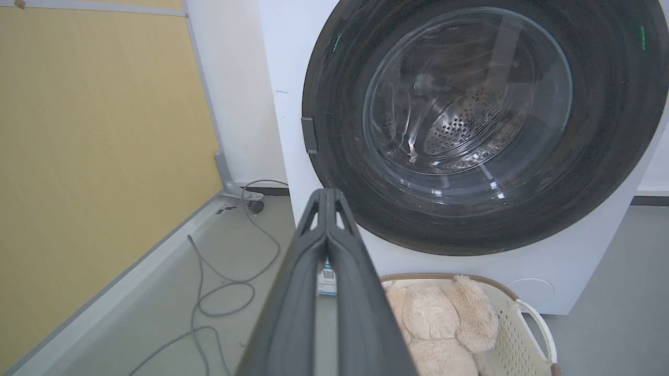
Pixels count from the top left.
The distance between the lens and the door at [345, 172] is 18 inches.
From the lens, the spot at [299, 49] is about 16 inches away.
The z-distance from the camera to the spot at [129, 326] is 26 inches.
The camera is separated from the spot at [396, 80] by 17 inches.
